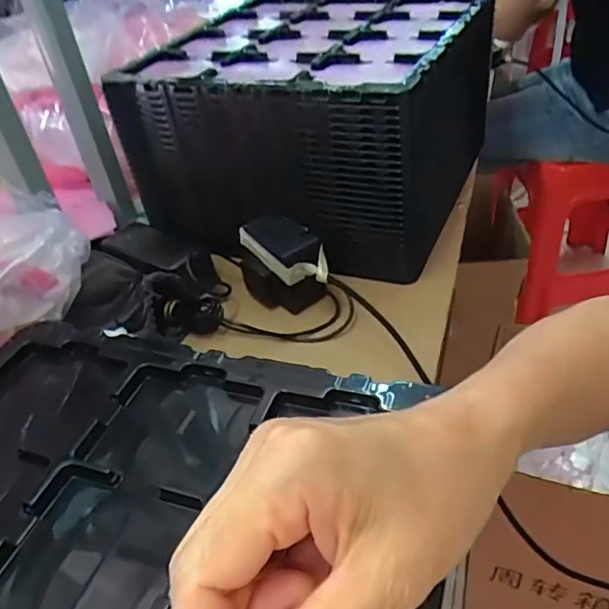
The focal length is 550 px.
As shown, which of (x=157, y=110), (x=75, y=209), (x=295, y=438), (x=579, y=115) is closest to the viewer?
(x=295, y=438)

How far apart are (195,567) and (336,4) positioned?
27.81 inches

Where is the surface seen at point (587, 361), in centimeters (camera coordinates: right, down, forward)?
(14.2, 2.9, 26.9)

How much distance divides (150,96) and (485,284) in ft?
2.317

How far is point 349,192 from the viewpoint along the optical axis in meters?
0.529

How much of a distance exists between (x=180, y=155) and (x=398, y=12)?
0.326m

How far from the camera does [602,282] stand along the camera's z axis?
1.329 m

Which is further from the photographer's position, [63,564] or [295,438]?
[63,564]

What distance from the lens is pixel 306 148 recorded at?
1.653ft

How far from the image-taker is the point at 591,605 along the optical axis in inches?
31.31

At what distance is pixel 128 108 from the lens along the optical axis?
57.4cm

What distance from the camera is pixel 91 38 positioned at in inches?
28.18

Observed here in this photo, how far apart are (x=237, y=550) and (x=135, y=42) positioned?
2.417 ft

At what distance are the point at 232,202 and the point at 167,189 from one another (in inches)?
3.16

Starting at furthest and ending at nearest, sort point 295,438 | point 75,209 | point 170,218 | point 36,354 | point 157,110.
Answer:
point 75,209, point 170,218, point 157,110, point 36,354, point 295,438

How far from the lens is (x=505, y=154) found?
1244 mm

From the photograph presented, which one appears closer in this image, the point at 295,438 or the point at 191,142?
the point at 295,438

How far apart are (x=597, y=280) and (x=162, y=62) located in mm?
1155

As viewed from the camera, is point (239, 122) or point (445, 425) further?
point (239, 122)

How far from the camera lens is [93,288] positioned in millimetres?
534

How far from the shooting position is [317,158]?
1.661ft

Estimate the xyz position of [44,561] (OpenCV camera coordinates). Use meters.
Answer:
(-0.225, 0.223, 0.482)

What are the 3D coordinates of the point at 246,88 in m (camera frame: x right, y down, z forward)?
(-0.052, -0.197, 0.497)
